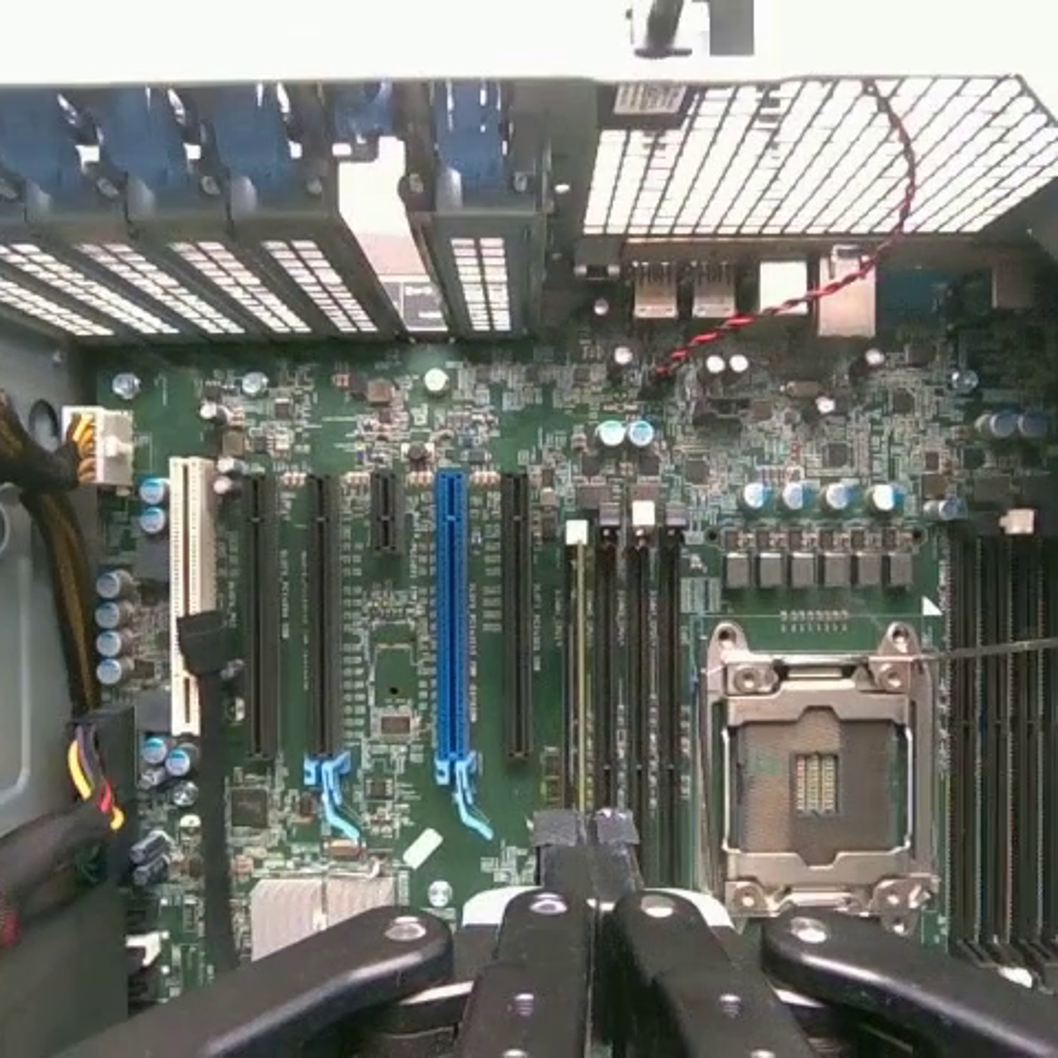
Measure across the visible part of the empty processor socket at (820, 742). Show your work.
Actual size ~ 7.6 cm
Opposite edges: (819, 656), (822, 892)
Size in the image = sqrt((822 - 819)**2 + (892 - 656)**2) = 236 px
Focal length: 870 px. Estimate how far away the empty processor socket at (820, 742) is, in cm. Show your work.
Distance = focal length * actual size / size in the image = 870 * 7.6 / 236 = 28.0 cm
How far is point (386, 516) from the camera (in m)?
0.270
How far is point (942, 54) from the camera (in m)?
0.129
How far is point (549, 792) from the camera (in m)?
0.280
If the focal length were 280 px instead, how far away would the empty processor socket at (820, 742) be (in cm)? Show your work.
Distance = focal length * actual size / size in the image = 280 * 7.6 / 236 = 9.0 cm
